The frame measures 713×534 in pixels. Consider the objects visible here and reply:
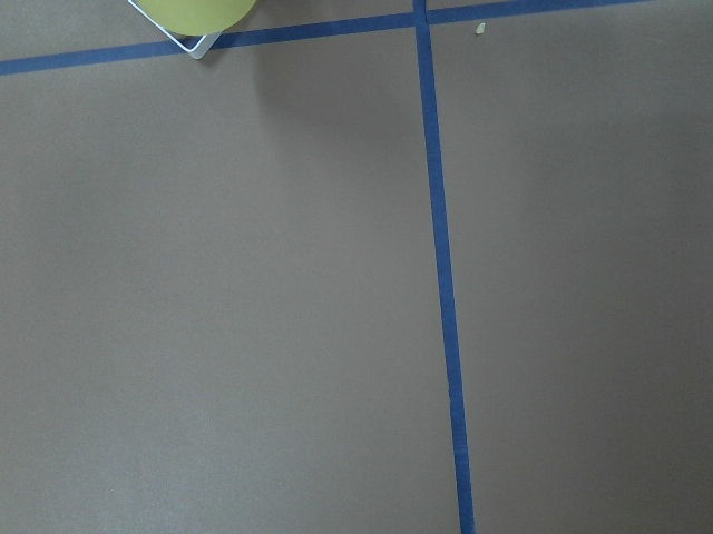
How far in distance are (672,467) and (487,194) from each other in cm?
23.1

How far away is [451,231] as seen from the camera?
360 mm

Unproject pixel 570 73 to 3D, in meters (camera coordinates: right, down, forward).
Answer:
(0.145, -0.134, 0.352)

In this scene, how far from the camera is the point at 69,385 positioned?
0.38m

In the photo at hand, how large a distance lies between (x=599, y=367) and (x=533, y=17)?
9.64 inches

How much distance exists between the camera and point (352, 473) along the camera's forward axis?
36.9 centimetres

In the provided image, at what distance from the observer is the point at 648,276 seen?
1.165ft

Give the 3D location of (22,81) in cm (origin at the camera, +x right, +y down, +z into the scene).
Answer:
(-23.8, -13.5, 36.7)

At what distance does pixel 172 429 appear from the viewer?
1.224ft

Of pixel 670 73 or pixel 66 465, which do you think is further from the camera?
pixel 66 465

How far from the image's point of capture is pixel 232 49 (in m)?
0.36

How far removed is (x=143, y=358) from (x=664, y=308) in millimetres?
367

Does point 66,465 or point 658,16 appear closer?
point 658,16

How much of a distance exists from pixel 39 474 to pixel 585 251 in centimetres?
42.3

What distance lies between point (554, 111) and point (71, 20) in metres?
0.34

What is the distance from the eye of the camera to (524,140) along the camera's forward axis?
355mm

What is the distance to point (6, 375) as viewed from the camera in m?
0.38

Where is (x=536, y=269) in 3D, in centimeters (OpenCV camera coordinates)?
(12.4, 0.0, 35.8)

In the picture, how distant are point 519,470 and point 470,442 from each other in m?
0.04

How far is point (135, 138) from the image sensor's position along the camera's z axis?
0.37 m
